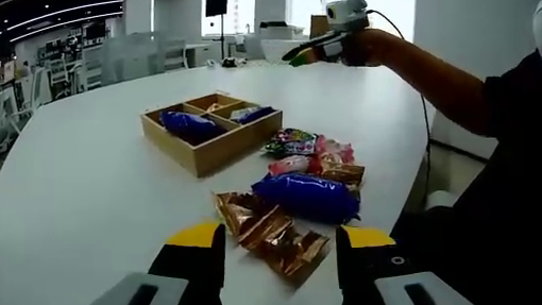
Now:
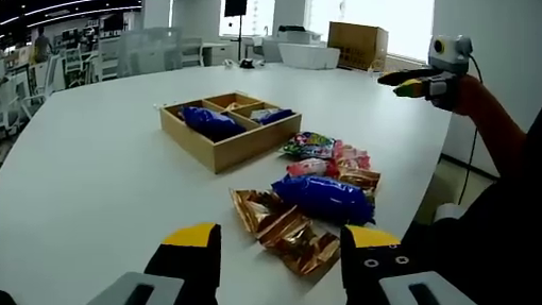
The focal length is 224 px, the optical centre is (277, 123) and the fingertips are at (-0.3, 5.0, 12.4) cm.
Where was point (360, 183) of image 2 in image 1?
[344, 178]
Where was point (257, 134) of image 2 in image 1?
[237, 134]
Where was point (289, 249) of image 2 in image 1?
[272, 250]
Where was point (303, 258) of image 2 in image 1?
[286, 259]
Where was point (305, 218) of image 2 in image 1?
[288, 218]
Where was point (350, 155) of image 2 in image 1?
[333, 150]
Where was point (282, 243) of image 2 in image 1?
[264, 245]
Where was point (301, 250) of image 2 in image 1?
[284, 251]
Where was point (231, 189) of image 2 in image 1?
[212, 193]
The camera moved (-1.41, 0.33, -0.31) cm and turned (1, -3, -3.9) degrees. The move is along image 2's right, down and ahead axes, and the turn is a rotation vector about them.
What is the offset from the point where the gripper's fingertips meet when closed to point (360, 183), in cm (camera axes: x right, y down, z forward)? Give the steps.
Match in image 1: (344, 178)
Lens distortion: small
Without the rotation = (344, 178) rotated by (-1, 3, 3.9) degrees = (353, 188)
Disparity in x = 353 - 360 = -7 px, too small to triangulate
Estimated depth: about 28.1 cm
Right of the camera: about 11.3 cm
Down from the camera: about 8.2 cm
From the fingertips = (right, down, depth) - fingertips = (11.3, 8.2, 28.1) - (-0.3, 5.0, 12.4) = (11.6, 3.2, 15.7) cm
Between the fingers? no
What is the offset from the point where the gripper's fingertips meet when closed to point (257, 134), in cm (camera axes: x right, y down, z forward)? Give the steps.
Match in image 1: (237, 134)
Lens distortion: small
Without the rotation = (237, 134) rotated by (-1, 3, 3.9) degrees = (248, 135)
Disparity in x = 248 - 257 = -9 px, too small to triangulate
Estimated depth: about 34.8 cm
Right of the camera = (x - centre x) * depth / focal length = (257 - 277) * 34.8 / 224 = -3.1 cm
Down from the camera = (y - centre y) * depth / focal length = (134 - 123) * 34.8 / 224 = 1.7 cm
From the fingertips = (right, down, depth) - fingertips = (-3.1, 1.7, 34.8) - (-0.3, 5.0, 12.4) = (-2.8, -3.3, 22.4) cm
Between the fingers? no
